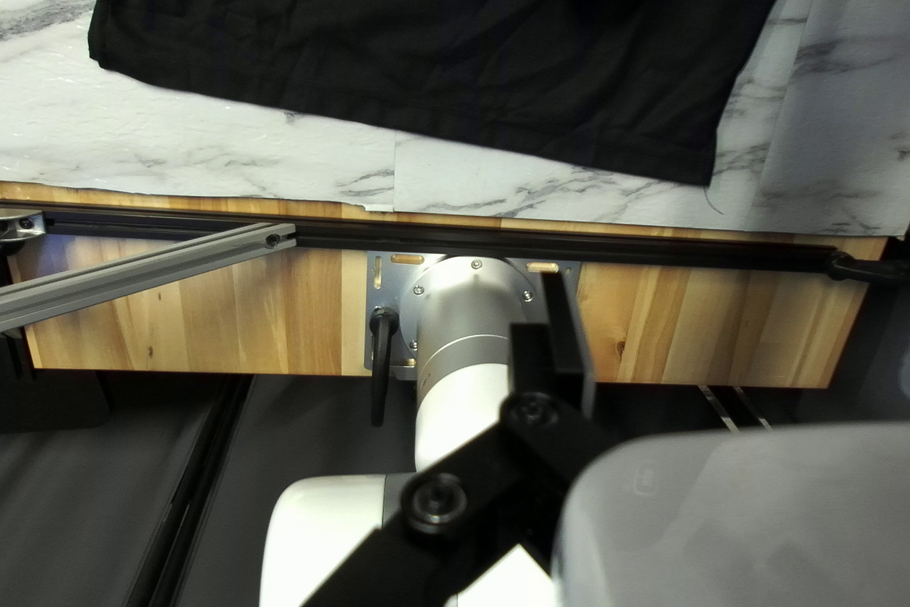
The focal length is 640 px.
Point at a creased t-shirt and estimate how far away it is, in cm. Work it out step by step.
Location: (562, 58)
Opposite edges: (113, 69), (740, 69)
Span in pixels = 740 - 113 = 627 px
Real span ≈ 46.2 cm
Distance from the camera = focal length · real span / span in pixels = 640 · 46.2 / 627 = 47.2 cm
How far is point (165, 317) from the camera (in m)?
0.557
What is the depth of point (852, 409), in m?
0.658
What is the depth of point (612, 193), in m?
0.533
